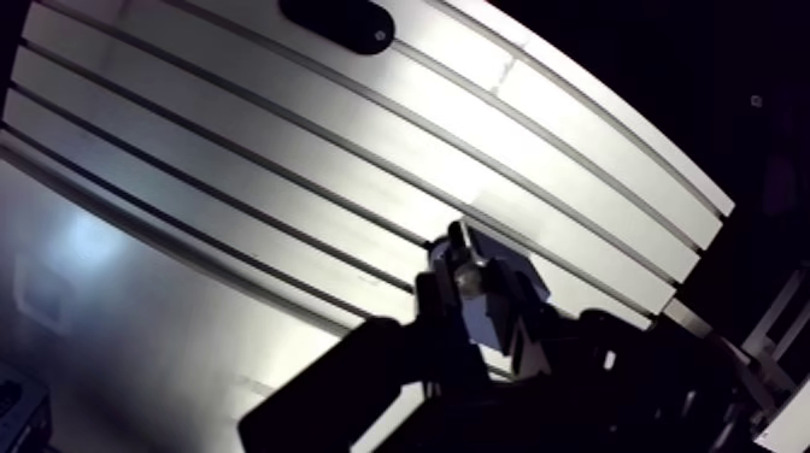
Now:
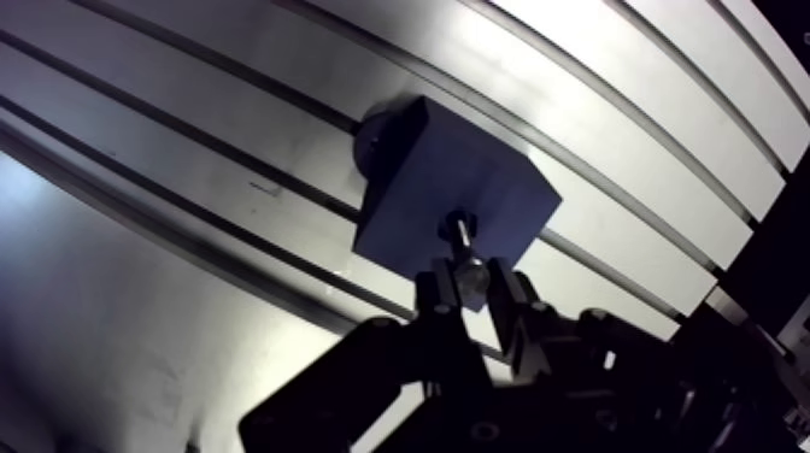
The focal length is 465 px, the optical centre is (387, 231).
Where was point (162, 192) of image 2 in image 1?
[290, 280]
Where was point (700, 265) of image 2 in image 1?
[640, 313]
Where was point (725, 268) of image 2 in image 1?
[657, 314]
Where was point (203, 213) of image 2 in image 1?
[320, 294]
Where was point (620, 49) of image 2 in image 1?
[589, 193]
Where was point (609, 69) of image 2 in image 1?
[581, 205]
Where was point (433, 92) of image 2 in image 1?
[476, 224]
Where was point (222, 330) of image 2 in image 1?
hidden
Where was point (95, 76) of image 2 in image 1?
[241, 201]
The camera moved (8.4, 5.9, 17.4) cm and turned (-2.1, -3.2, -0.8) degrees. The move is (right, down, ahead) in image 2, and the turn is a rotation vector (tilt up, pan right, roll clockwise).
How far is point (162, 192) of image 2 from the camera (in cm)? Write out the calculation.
Match in image 1: (290, 280)
Lens distortion: too large to triangulate
Depth ≈ 29.4 cm
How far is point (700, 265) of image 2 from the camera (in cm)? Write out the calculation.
Match in image 1: (640, 313)
Lens distortion: too large to triangulate
Depth ≈ 30.3 cm
